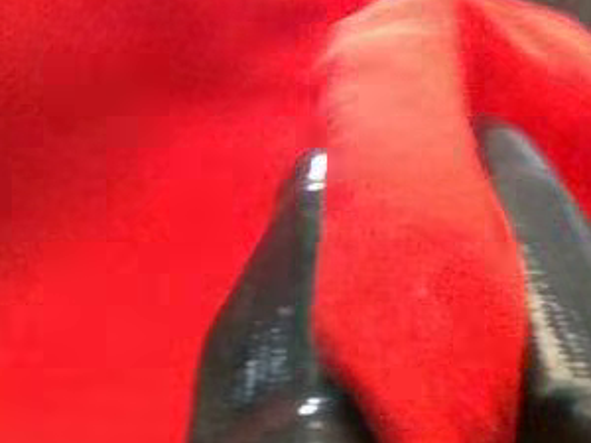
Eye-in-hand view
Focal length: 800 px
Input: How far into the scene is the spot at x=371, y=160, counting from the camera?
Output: roughly 6.3cm
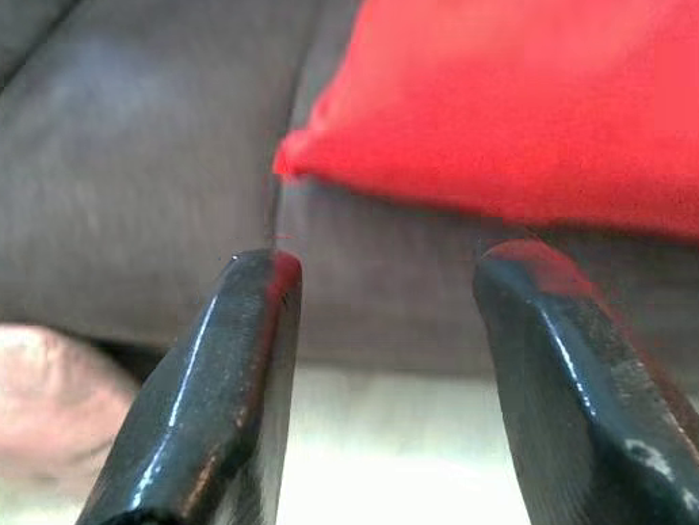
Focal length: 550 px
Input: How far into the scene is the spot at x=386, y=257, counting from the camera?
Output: roughly 42.0cm
